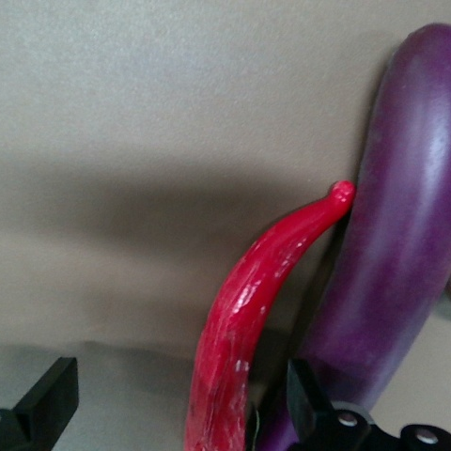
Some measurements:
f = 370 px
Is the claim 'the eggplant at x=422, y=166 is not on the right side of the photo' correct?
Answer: no
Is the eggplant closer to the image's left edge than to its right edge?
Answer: no
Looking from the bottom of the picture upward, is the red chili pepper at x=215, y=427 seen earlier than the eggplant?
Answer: yes
